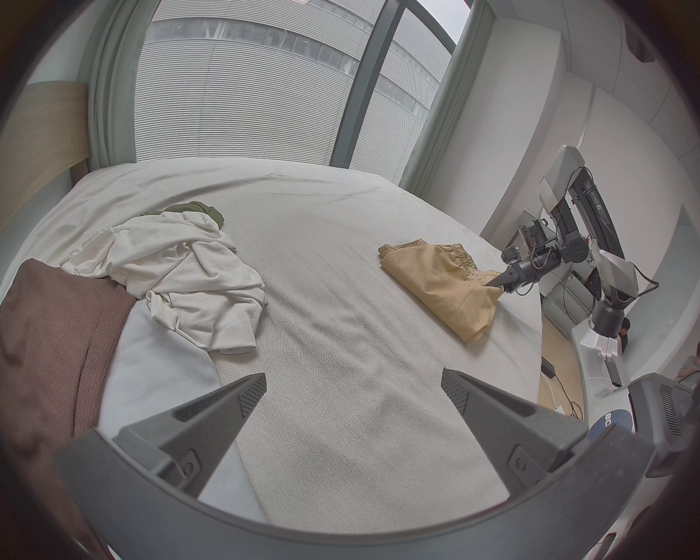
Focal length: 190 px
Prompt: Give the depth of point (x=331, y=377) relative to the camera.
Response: Depth: 7.1 inches.

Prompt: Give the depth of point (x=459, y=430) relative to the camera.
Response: Depth: 6.2 inches.

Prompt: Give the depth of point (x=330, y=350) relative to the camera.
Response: Depth: 8.0 inches.

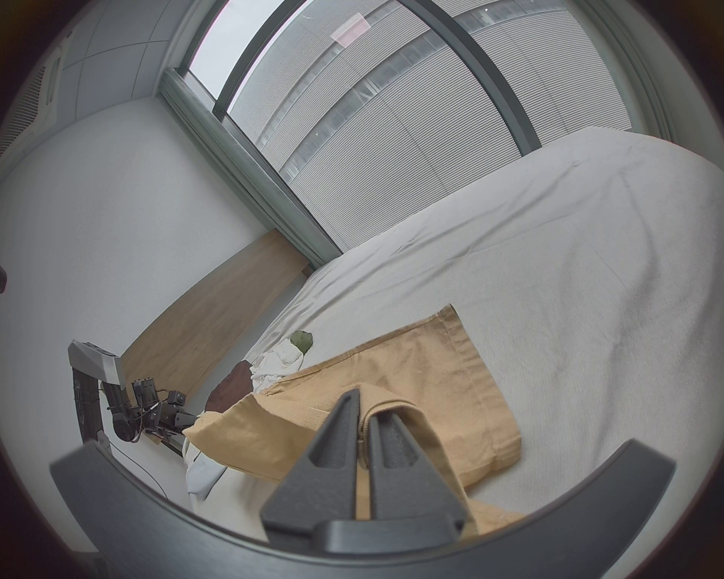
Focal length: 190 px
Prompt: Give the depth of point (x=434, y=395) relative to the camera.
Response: Depth: 8.1 inches.

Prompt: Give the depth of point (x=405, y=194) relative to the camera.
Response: Depth: 42.3 inches.

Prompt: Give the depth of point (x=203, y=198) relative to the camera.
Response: Depth: 42.7 inches.

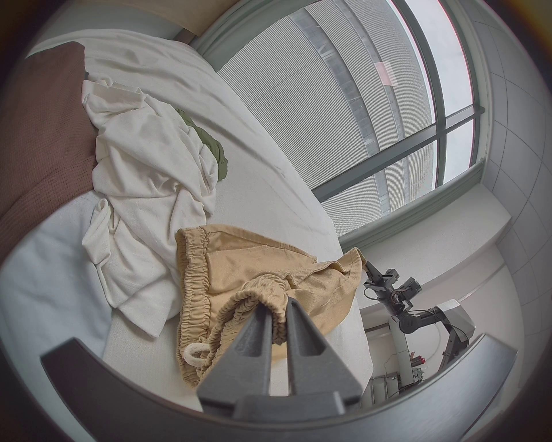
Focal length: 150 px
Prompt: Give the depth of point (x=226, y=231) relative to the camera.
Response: Depth: 7.7 inches.

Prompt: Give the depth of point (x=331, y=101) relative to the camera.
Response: Depth: 35.0 inches.

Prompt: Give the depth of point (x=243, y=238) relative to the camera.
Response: Depth: 8.9 inches.

